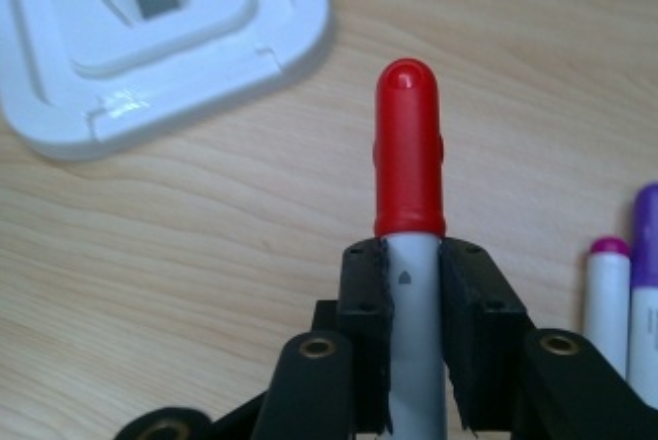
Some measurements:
Q1. Swiping on a touchscreen showing this image from the red cap near (407, 142) straight over to the purple cap near (652, 258), would the swipe go right or left?
(A) right
(B) left
A1. (A) right

Q2. Looking through the camera, which side of the purple cap near (652, 258) does the red cap near (407, 142) sit on, left or right?
(A) left
(B) right
A2. (A) left

Q3. Sliding a ruler held flat across the picture from its bottom edge upward, which of the red cap near (407, 142) or the purple cap near (652, 258) does the ruler reach first?
(A) the purple cap
(B) the red cap
A3. (A) the purple cap

Q4. Considering only the red cap near (407, 142) and the purple cap near (652, 258), is the purple cap near (652, 258) in the background or the foreground?
(A) the background
(B) the foreground
A4. (A) the background

Q5. If a torch held at the camera lights two identical objects, which ends up lit more strongly, the red cap near (407, 142) or the purple cap near (652, 258)?
(A) the red cap
(B) the purple cap
A5. (A) the red cap

